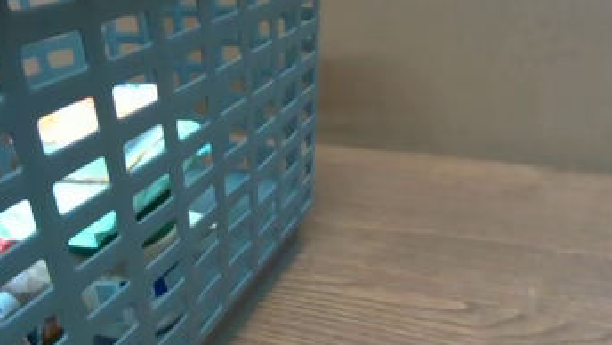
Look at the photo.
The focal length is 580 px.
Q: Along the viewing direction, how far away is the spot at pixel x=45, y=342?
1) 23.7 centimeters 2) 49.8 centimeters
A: 1) 23.7 centimeters
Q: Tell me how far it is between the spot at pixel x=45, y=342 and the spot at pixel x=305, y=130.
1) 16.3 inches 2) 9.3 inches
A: 2) 9.3 inches
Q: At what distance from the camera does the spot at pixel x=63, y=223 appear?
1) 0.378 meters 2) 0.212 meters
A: 2) 0.212 meters
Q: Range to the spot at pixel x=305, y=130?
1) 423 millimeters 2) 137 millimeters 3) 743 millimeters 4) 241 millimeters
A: 1) 423 millimeters
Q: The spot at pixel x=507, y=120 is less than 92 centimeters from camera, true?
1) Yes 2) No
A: 1) Yes
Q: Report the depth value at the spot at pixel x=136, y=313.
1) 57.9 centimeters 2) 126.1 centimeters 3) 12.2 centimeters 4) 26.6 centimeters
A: 4) 26.6 centimeters
